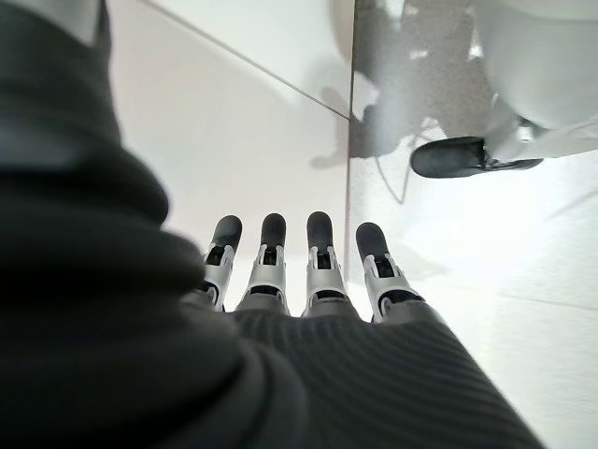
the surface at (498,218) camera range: 0.436 m
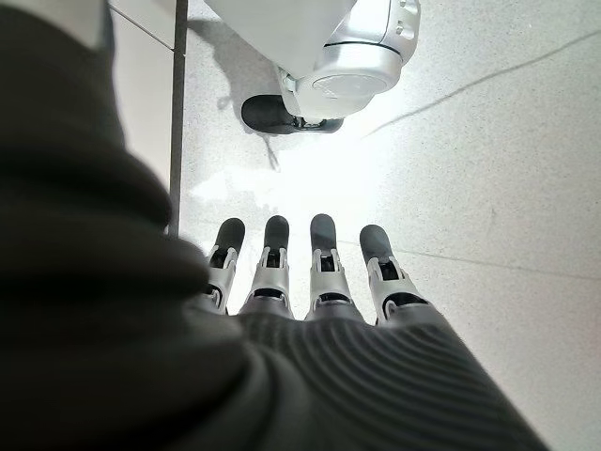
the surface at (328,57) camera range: 0.205 m
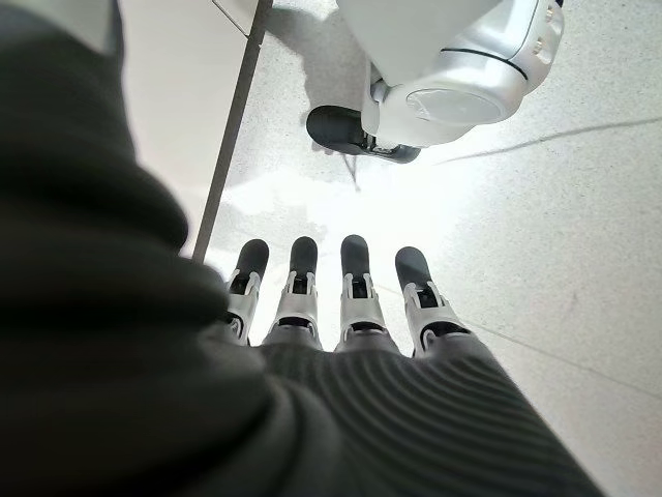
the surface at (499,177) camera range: 0.447 m
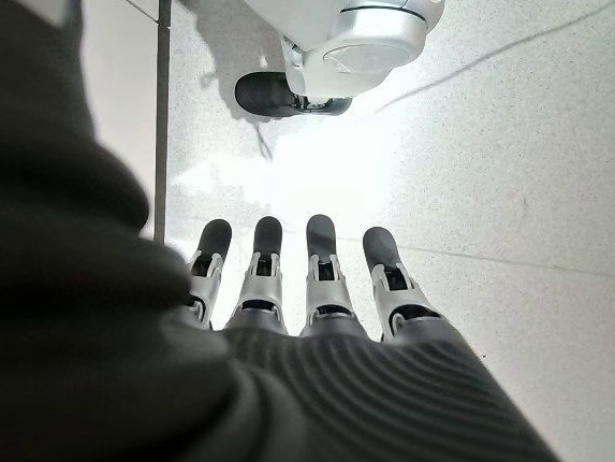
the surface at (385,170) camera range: 0.529 m
